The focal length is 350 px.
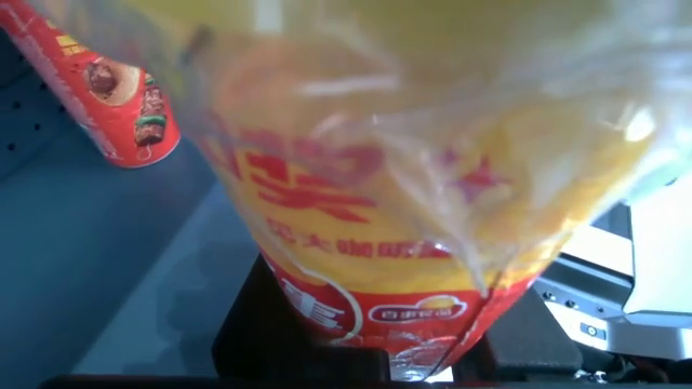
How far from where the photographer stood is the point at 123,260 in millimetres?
242

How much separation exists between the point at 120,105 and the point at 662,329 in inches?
20.67

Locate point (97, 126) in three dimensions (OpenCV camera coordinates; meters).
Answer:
(-0.177, -0.052, 0.249)

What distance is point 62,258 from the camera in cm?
24.0

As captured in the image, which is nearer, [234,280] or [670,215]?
[234,280]

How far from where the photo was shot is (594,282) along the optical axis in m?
0.389

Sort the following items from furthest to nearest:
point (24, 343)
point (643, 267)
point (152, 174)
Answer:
point (643, 267) > point (152, 174) > point (24, 343)

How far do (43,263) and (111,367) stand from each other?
0.097 meters

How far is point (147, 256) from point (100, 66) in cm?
12.8

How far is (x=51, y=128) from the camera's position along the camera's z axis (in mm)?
302

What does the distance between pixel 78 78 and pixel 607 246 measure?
0.517m

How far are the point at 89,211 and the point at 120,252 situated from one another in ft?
0.163

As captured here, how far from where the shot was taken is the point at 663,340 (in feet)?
1.128

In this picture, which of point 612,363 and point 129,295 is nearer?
point 129,295

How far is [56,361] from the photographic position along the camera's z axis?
202mm

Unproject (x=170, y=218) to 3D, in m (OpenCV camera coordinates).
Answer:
(-0.131, 0.015, 0.264)

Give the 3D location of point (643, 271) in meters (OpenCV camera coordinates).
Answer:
(0.326, 0.079, 0.381)

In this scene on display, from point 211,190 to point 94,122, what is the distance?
0.299 ft

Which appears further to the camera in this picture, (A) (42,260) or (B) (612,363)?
(B) (612,363)

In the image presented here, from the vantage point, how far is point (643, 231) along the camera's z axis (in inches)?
15.88

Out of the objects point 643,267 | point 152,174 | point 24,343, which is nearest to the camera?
point 24,343

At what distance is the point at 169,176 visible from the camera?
0.943 feet

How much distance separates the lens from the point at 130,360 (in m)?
0.204
